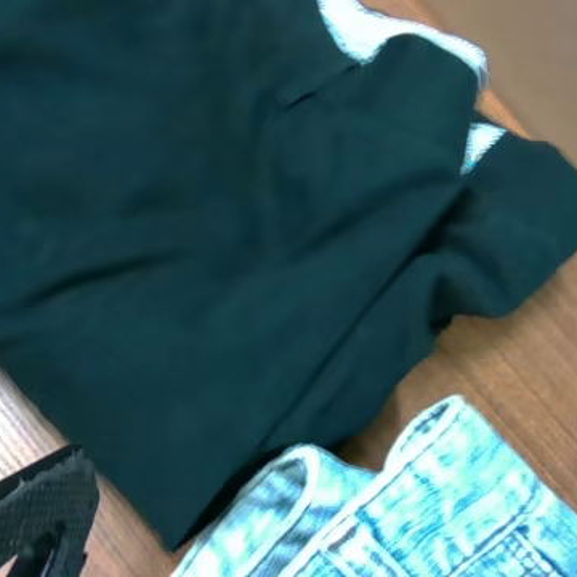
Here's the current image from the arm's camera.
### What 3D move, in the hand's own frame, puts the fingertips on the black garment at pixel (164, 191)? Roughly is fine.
68mm left, 21mm up and 115mm forward

